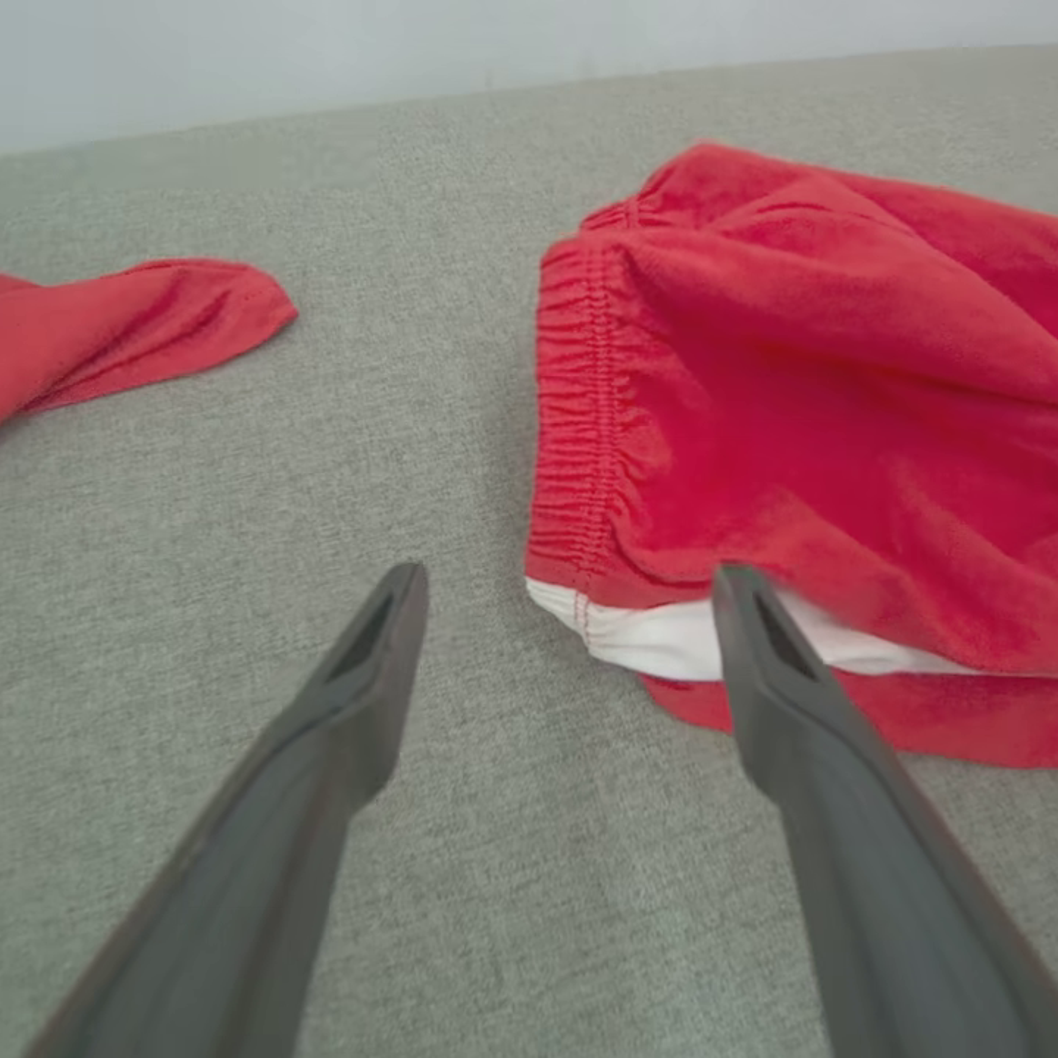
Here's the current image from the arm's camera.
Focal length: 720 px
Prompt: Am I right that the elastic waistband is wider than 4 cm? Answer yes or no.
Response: No.

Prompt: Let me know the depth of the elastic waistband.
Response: Approx. 14.9 cm.

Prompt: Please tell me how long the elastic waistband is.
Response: Approx. 7.3 cm.

